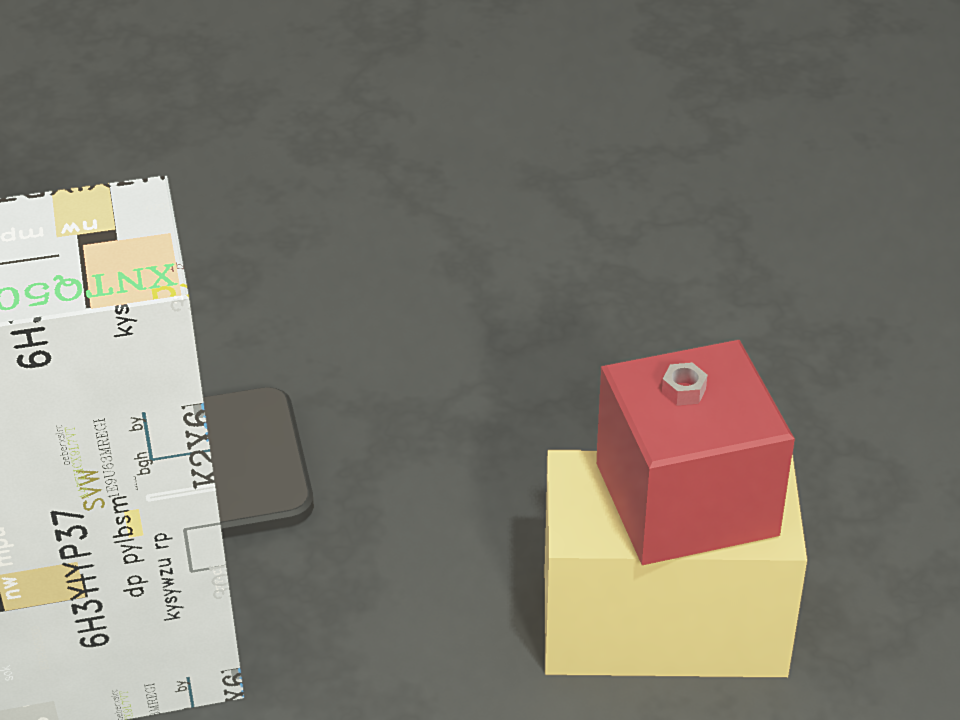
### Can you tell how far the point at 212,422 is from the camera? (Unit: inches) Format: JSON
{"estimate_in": 30.9}

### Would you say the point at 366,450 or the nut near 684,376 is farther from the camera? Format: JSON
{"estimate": "point at 366,450"}

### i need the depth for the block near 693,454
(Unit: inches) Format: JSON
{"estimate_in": 24.7}

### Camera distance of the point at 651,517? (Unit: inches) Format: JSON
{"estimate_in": 25.2}

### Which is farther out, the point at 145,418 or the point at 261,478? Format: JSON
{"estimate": "point at 261,478"}

